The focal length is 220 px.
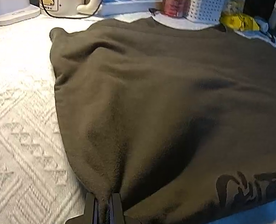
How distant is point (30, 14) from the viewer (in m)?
0.375

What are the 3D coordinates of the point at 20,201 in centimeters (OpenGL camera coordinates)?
(-8.4, -6.4, -13.3)

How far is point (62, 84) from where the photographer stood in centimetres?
22.2

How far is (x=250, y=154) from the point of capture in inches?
7.72

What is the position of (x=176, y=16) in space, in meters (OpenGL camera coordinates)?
(0.096, 0.224, -0.483)

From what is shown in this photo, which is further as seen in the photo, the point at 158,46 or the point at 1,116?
the point at 158,46

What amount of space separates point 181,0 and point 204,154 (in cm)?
40.5

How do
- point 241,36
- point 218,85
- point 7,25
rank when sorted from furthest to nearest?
1. point 241,36
2. point 7,25
3. point 218,85

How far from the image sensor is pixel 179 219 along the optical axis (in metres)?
0.132

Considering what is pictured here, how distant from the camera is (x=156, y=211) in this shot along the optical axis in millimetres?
133

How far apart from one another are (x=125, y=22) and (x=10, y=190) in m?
0.302

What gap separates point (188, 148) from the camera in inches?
7.13

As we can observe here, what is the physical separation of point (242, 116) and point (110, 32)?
0.201m

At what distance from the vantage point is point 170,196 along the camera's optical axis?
146 millimetres

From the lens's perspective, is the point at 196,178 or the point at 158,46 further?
the point at 158,46

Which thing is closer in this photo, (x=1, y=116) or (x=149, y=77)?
(x=1, y=116)

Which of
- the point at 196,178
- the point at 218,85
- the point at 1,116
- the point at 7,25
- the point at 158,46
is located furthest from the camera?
the point at 7,25

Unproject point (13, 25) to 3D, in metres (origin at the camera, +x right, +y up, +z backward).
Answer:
(-0.224, 0.174, -0.348)

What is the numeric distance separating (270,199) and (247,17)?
51.8 cm

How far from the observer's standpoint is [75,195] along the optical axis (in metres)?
0.148

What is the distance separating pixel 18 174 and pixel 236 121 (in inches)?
8.62

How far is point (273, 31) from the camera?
1.952ft

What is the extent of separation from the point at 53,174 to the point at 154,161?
0.078 metres
